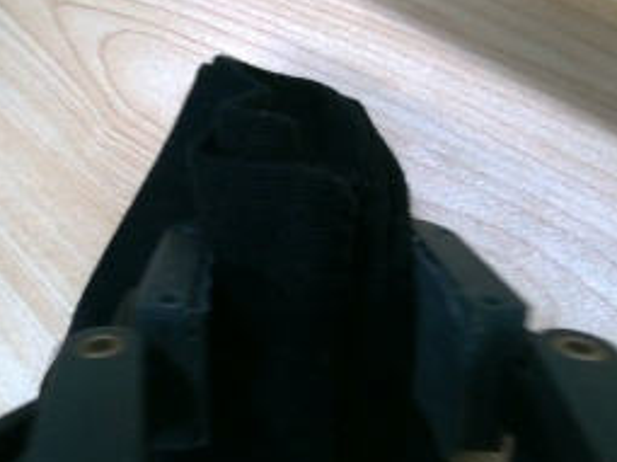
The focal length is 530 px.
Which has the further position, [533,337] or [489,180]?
[489,180]

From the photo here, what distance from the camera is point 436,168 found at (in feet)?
0.397

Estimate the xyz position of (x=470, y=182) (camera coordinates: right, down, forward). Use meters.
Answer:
(0.035, -0.011, 0.119)

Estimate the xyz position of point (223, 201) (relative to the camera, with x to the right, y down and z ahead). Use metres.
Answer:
(-0.013, -0.005, 0.082)

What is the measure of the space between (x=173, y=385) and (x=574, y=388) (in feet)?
0.167

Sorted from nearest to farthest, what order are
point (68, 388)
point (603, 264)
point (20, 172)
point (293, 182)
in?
point (68, 388) → point (293, 182) → point (603, 264) → point (20, 172)

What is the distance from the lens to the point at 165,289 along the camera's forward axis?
7.5cm

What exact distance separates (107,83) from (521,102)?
0.112 meters

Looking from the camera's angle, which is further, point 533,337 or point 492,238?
point 492,238

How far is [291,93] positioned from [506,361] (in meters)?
0.060

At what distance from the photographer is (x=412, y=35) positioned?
0.129m

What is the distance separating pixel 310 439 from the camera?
87mm

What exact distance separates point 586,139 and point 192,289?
0.289 feet

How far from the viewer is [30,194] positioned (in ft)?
0.496

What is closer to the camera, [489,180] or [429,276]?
[429,276]

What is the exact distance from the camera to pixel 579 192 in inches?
4.43

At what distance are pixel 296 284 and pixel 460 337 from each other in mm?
25

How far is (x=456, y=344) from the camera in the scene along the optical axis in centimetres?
7.5

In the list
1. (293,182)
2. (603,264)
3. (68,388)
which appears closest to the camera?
(68,388)

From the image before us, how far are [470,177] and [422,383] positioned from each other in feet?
0.170

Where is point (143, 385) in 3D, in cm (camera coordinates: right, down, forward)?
(-2.0, 1.9, 6.2)

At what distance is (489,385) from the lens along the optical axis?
7.4 cm

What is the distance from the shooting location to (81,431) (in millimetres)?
53
